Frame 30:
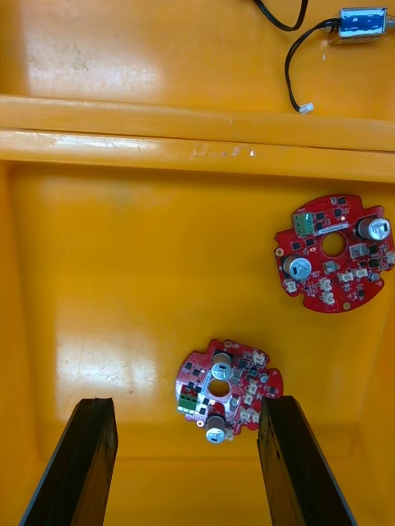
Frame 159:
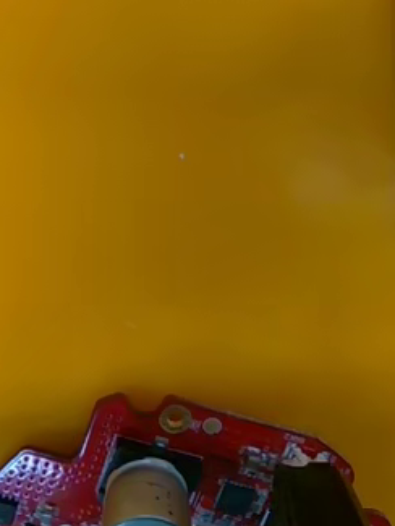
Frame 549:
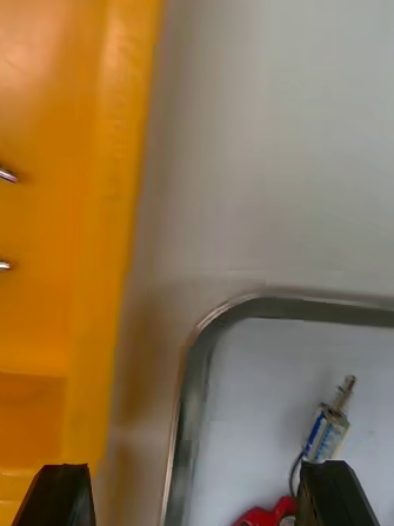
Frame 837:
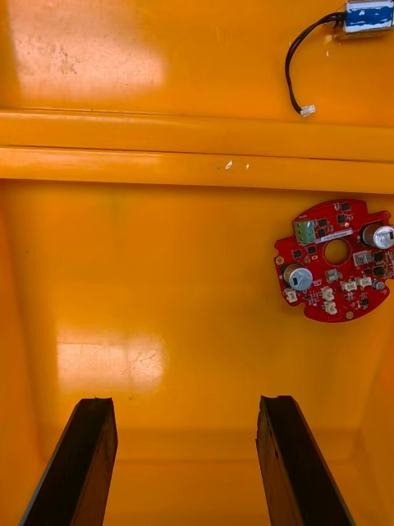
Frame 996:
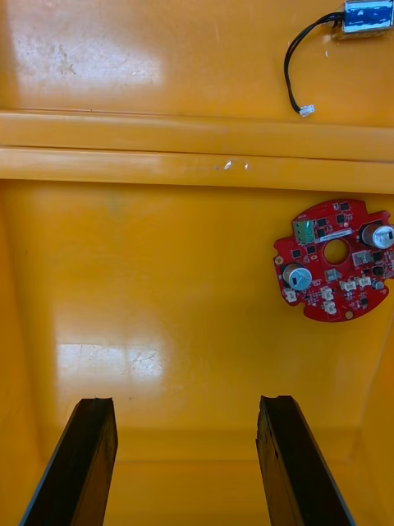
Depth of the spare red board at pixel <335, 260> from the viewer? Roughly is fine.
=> It's about 240 millimeters away.
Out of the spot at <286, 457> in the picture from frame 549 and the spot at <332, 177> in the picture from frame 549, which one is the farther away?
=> The more distant is the spot at <286, 457> in the picture from frame 549.
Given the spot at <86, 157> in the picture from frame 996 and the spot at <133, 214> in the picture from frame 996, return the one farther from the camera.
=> The spot at <133, 214> in the picture from frame 996 lies farther out.
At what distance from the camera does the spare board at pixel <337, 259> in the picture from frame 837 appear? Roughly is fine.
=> I'd say 240 millimeters.
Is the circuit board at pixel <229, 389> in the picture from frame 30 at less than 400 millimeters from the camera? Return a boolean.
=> true
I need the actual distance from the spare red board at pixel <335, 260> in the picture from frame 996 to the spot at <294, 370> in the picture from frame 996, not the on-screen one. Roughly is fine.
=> Looks like 103 millimeters.
